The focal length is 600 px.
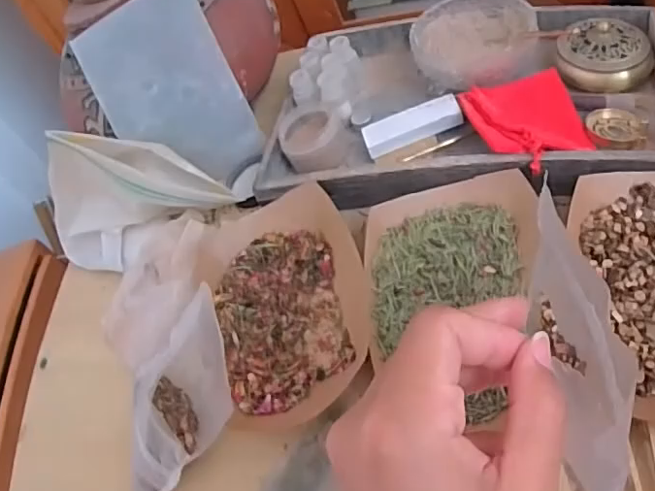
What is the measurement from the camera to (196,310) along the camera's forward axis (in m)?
0.379

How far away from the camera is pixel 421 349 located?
6.72 inches

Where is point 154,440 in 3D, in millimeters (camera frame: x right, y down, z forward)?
(-111, 108, 340)

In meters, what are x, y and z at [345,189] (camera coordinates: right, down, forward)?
(0.012, -0.040, 0.440)

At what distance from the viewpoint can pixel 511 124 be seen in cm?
38.7

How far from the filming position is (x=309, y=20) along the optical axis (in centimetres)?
77.1

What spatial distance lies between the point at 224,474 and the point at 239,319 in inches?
4.10

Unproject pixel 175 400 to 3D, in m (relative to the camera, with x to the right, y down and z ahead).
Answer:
(-0.111, 0.099, 0.401)

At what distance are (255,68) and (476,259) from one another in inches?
10.52

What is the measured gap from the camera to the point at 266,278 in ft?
1.408

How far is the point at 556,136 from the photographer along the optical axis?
388 millimetres

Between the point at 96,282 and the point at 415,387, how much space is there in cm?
44.0

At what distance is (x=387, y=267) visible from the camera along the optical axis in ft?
1.254

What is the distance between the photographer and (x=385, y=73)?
52.7 centimetres

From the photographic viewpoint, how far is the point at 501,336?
7.41 inches
